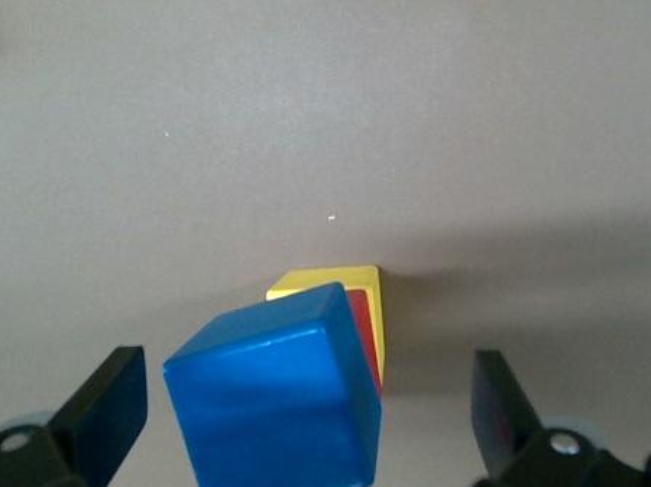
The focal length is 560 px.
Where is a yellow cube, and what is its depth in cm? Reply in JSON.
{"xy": [356, 278], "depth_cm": 27.7}
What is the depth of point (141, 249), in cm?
31.1
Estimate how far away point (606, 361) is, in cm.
28.7
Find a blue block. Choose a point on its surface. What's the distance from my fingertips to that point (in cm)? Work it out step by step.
Where the fingertips would meet: at (315, 364), depth ≈ 16.4 cm
Blue block: at (274, 411), depth ≈ 15.6 cm
Forward = object depth - fingertip depth = 15.6 - 16.4 = -0.8 cm
Right of the fingertips ≈ -1.1 cm
Down from the fingertips ≈ 1.0 cm
Distance = √(forward² + right² + down²) = √((-0.8)² + (-1.1)² + 1.0²) = 1.7 cm
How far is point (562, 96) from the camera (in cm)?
28.8
